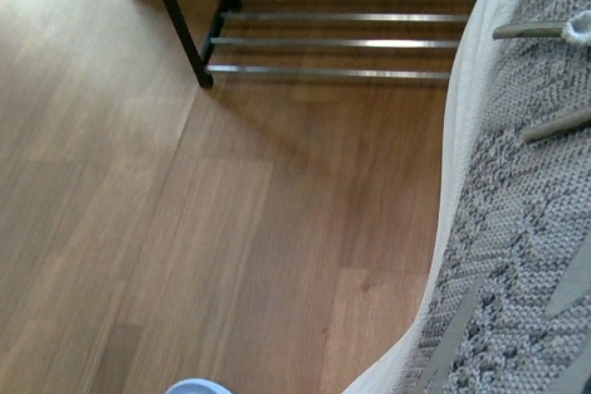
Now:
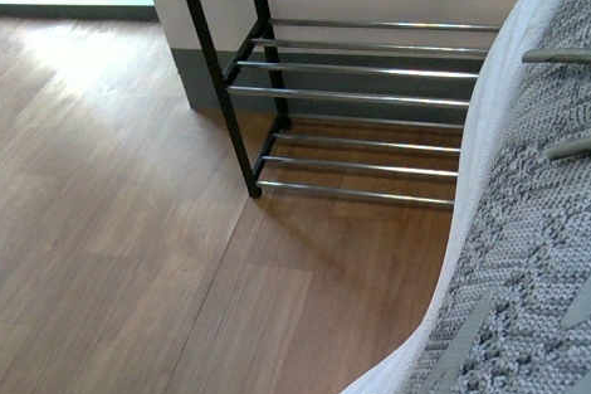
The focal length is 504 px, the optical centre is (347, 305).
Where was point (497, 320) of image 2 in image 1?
moved
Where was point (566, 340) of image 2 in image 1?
moved
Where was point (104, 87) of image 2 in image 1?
out of view
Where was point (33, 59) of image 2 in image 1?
out of view
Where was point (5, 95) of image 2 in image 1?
out of view
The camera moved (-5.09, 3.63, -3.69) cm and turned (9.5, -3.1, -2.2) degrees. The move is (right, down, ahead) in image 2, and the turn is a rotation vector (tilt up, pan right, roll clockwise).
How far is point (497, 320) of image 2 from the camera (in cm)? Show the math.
Match in image 1: it moved, so can't triangulate
Depth ≈ 7.9 cm
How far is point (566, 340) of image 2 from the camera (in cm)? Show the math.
Match in image 1: it moved, so can't triangulate
Depth ≈ 6.9 cm
